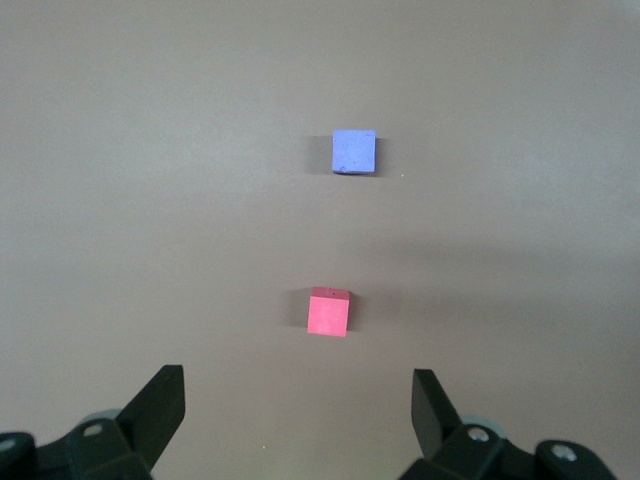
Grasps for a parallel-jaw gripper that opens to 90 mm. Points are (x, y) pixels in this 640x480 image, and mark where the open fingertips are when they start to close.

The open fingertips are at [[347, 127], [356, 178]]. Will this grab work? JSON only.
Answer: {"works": true}

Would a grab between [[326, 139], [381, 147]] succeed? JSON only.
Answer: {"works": true}

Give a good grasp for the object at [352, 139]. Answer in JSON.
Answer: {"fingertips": [[326, 153], [379, 153]]}

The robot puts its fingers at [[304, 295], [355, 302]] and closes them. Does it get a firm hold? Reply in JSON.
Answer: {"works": true}

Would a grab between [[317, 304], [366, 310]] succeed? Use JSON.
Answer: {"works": false, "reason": "finger_hits_object"}

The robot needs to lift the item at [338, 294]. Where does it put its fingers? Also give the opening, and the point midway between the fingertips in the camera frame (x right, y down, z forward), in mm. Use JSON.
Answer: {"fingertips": [[304, 307], [353, 312]], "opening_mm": 79, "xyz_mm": [9, 106, 625]}

